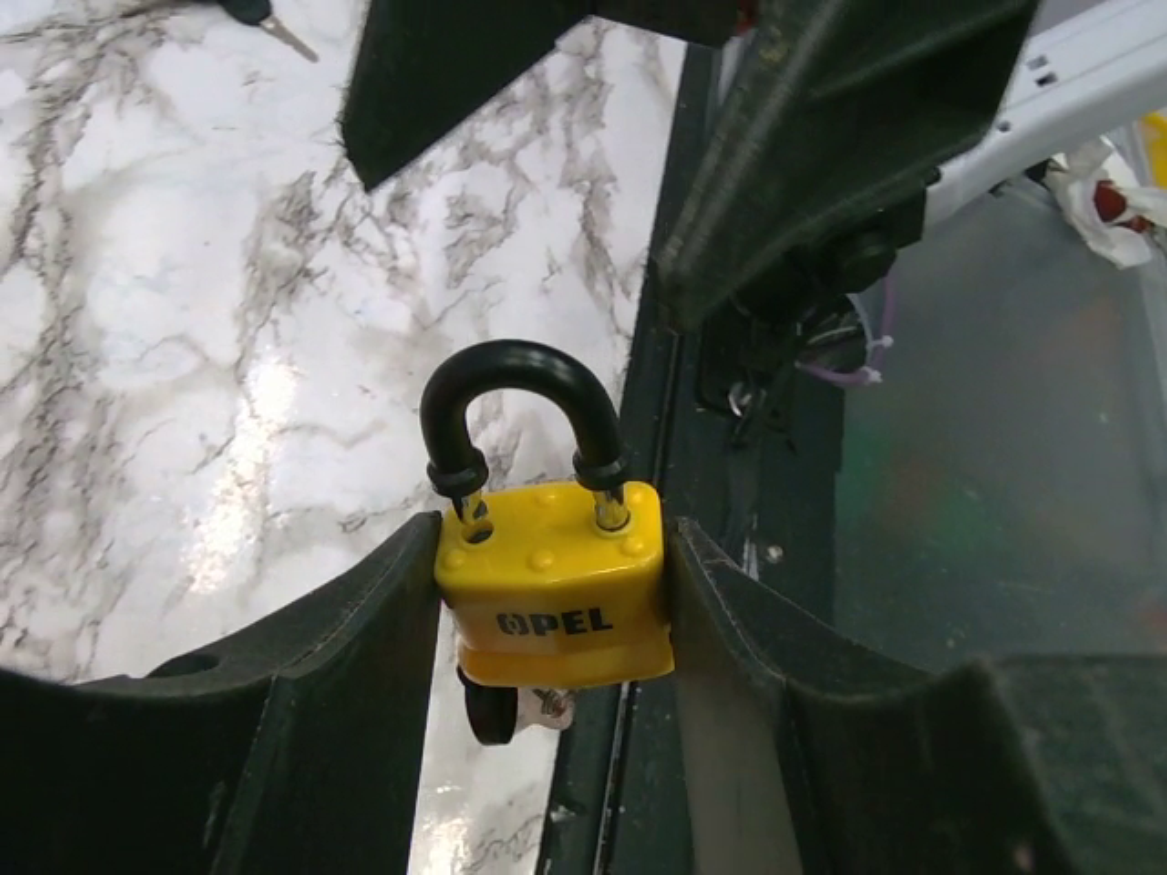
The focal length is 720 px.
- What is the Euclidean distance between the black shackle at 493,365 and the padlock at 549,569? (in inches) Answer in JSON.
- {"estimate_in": 1.6}
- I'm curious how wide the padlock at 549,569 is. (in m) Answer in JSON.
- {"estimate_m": 0.041}
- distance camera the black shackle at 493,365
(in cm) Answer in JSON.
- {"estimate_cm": 10.9}
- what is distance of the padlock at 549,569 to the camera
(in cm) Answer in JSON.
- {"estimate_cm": 12.8}
